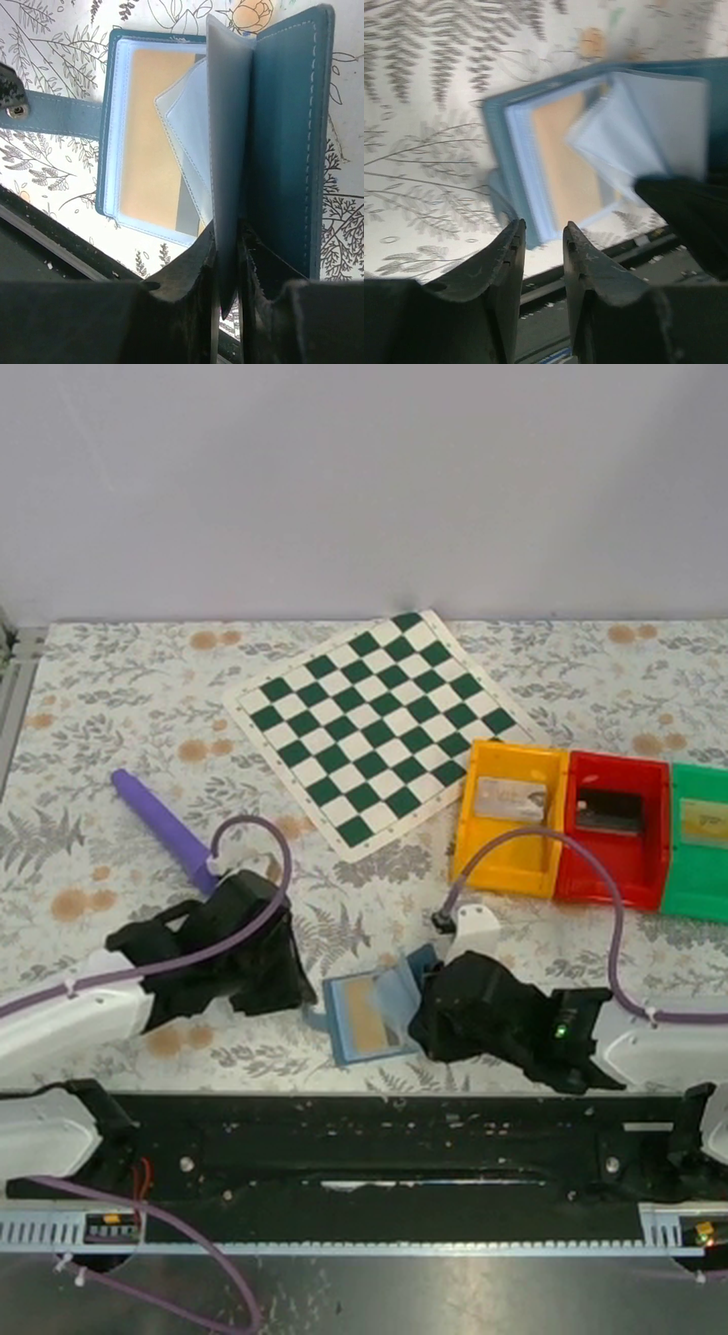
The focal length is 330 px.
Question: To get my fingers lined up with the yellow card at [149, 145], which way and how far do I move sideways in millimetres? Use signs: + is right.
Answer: -42

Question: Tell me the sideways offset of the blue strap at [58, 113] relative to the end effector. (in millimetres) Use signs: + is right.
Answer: -104

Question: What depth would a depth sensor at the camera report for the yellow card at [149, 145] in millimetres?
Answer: 172

